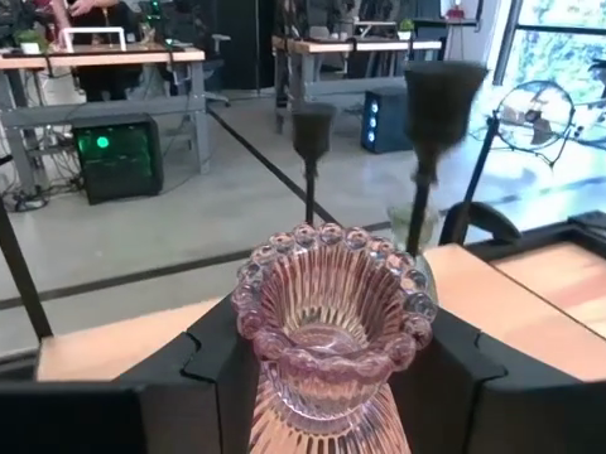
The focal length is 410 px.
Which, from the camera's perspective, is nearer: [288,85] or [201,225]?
[201,225]

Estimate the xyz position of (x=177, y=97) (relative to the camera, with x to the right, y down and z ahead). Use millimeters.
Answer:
(-894, -919, 2867)

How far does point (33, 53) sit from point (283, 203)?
1749mm

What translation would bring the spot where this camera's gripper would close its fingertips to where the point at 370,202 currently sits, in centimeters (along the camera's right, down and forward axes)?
(43.4, -18.1, 260.2)

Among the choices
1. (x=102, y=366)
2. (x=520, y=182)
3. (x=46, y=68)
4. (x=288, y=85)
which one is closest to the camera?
(x=102, y=366)

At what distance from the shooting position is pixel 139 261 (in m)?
2.059

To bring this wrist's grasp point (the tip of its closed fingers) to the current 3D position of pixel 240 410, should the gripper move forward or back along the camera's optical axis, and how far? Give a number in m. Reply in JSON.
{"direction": "back", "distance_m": 0.035}

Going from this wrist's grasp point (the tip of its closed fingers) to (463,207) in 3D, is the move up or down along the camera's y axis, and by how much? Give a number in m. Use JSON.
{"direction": "up", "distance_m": 0.046}

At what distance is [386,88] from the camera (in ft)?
10.858

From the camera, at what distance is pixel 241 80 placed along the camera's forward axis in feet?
15.401

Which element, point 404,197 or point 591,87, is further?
point 591,87

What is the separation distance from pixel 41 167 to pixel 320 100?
2218 millimetres

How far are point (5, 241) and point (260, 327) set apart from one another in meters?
0.252

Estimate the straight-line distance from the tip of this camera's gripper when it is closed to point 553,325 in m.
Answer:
0.313

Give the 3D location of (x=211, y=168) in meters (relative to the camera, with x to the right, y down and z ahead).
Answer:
(-0.732, -0.467, 3.234)

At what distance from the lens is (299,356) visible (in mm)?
79

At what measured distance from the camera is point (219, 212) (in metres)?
2.571

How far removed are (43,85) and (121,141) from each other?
0.761 metres

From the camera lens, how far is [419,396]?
0.079 m

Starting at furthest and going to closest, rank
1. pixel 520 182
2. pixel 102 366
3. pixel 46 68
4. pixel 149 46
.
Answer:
1. pixel 520 182
2. pixel 149 46
3. pixel 46 68
4. pixel 102 366

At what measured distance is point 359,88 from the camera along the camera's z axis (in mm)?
3319

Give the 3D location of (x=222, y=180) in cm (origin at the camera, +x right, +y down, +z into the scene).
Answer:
(-59.6, -34.0, 300.7)

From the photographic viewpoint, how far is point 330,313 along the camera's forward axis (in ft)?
0.339

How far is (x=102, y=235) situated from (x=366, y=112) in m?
2.293

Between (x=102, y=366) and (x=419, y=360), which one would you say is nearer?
(x=419, y=360)

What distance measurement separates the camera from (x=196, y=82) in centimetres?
289.6

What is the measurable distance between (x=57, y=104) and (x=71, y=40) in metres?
0.402
